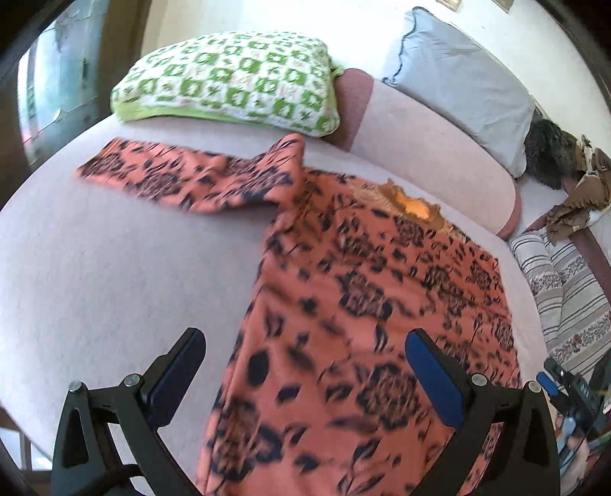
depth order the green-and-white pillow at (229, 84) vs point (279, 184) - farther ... The green-and-white pillow at (229, 84)
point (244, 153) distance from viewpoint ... 38 cm
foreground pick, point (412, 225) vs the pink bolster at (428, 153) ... Point (412, 225)
